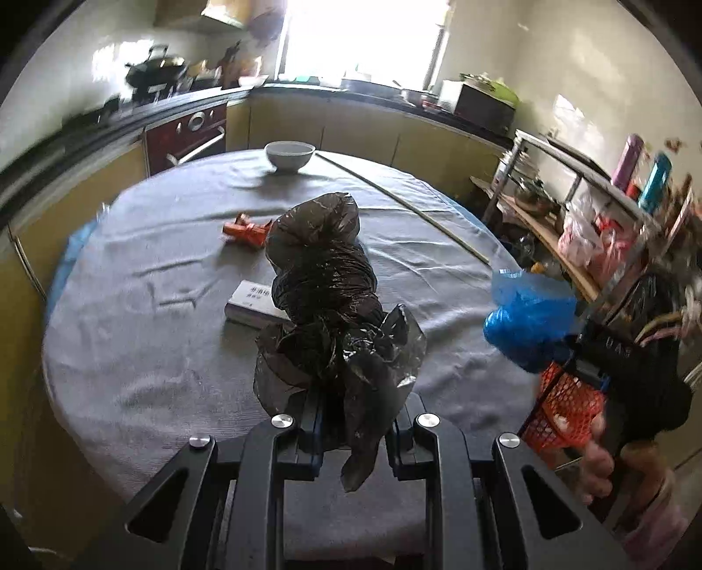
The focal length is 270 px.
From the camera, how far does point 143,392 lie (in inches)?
7.34

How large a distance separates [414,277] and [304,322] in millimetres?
288

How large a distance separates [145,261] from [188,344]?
0.17m

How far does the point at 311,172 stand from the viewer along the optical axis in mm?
580

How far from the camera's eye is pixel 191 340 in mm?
238

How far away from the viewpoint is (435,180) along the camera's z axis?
4.857ft

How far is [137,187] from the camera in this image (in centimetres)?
43.4

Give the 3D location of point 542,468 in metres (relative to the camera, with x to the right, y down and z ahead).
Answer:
(0.052, 0.045, 0.048)

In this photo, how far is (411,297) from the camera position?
0.34m

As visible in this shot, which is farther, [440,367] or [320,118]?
[320,118]

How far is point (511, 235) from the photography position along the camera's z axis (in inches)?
45.16

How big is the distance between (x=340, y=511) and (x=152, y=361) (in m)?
0.22

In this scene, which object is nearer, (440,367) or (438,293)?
(440,367)

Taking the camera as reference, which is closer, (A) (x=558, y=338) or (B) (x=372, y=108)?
(A) (x=558, y=338)

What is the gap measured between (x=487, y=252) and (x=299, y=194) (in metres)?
0.38

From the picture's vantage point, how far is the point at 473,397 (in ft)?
0.83

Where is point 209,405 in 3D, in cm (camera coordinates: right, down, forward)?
(-12.4, 9.2, 20.0)

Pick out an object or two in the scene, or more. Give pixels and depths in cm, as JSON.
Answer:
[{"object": "crumpled black plastic bag", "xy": [325, 281], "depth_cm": 11.0}, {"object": "grey-clothed round table", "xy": [145, 351], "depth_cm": 21.4}]
